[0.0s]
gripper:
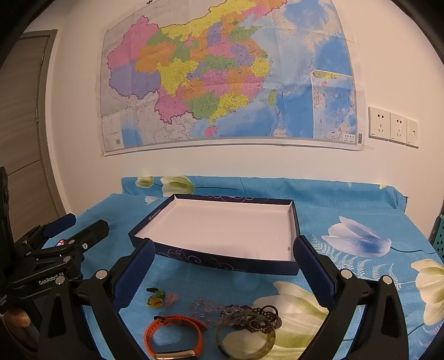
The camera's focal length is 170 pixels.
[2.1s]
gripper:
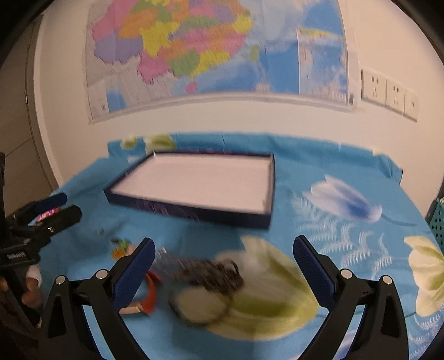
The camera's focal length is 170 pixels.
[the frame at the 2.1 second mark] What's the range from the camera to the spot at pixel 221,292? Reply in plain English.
Along the camera's viewing axis, the spot at pixel 221,292 is 5.7 inches out.
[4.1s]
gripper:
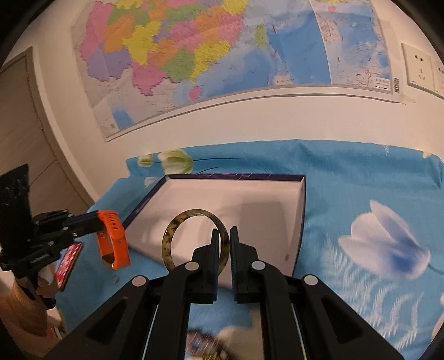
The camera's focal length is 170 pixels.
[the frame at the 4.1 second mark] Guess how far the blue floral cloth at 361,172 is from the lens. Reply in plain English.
The distance from the camera to the blue floral cloth at 361,172 is 9.8 inches.
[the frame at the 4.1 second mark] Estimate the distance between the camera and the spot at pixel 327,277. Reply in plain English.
The range from the camera to the spot at pixel 327,277 is 5.7 inches.
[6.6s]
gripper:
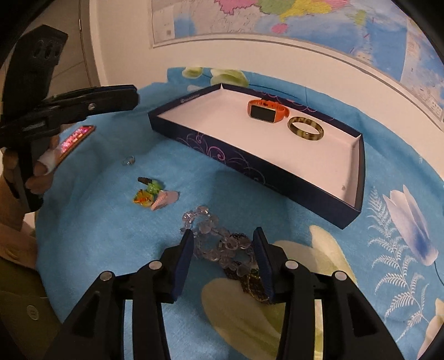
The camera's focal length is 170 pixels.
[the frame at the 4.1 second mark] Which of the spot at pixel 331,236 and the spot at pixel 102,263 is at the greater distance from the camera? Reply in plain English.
From the camera's viewpoint, the farther of the spot at pixel 331,236 and the spot at pixel 102,263 is the spot at pixel 102,263.
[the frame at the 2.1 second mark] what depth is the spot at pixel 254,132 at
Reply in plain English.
The z-distance from the camera to the spot at pixel 254,132 is 16.4 inches.
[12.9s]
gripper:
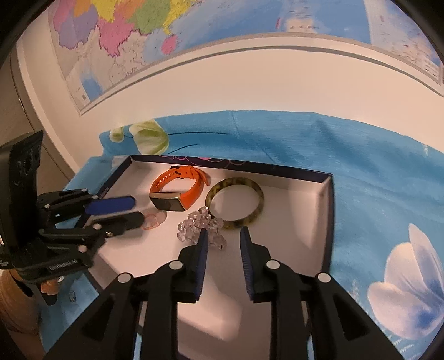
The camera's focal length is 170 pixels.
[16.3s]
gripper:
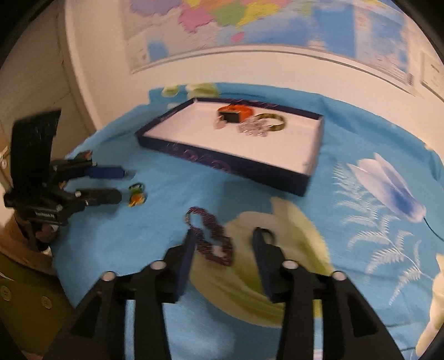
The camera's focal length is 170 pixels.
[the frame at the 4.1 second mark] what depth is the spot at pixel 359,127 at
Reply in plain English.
Measured from the camera, the spot at pixel 359,127 is 9.0 inches away.
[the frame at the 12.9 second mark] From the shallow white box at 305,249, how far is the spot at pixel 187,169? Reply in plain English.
As the crow flies, the shallow white box at 305,249 to the spot at pixel 187,169 is 6.3 inches.
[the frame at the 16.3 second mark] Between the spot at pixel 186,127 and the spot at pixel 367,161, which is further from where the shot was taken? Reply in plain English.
Between the spot at pixel 367,161 and the spot at pixel 186,127, the one lying at greater depth is the spot at pixel 186,127.
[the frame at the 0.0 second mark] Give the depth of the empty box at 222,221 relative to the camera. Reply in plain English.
The distance from the camera to the empty box at 222,221 comes out to 13.8 inches.
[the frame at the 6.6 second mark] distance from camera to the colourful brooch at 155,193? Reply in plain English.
The distance from the camera to the colourful brooch at 155,193 is 6.3 inches.
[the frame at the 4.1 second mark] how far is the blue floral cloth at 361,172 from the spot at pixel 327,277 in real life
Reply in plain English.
The estimated distance from the blue floral cloth at 361,172 to the spot at pixel 327,277 is 8.9 inches.
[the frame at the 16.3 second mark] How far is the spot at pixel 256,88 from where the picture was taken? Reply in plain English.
The depth of the spot at pixel 256,88 is 14.0 inches.
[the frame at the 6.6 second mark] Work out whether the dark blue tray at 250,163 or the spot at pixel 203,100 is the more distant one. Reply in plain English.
Seen from the camera, of the dark blue tray at 250,163 and the spot at pixel 203,100 the further one is the spot at pixel 203,100.
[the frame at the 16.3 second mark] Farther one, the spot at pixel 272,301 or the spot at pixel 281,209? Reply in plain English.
Between the spot at pixel 272,301 and the spot at pixel 281,209, the greater distance from the camera belongs to the spot at pixel 281,209.
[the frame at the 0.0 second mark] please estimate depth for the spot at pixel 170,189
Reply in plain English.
In camera coordinates, the spot at pixel 170,189 has a depth of 20.7 inches.
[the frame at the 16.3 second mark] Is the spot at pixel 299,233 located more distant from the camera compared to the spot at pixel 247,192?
No.
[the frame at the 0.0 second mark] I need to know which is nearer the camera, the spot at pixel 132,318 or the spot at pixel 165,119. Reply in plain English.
Between the spot at pixel 132,318 and the spot at pixel 165,119, the lens is nearest to the spot at pixel 132,318.
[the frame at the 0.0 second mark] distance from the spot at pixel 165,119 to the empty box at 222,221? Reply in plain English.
The straight-line distance between the spot at pixel 165,119 and the empty box at 222,221 is 13.9 inches.
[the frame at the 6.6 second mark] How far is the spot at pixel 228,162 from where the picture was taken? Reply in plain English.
The depth of the spot at pixel 228,162 is 7.2 inches.
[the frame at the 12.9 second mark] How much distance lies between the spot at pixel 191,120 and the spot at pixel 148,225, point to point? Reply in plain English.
A string stretched from the spot at pixel 191,120 to the spot at pixel 148,225 would measure 7.2 inches.
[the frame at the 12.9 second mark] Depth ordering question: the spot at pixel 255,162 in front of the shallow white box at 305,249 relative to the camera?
No.
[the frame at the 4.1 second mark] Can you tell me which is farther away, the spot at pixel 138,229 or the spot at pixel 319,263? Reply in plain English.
Between the spot at pixel 319,263 and the spot at pixel 138,229, the one that lies farther from the camera is the spot at pixel 138,229.
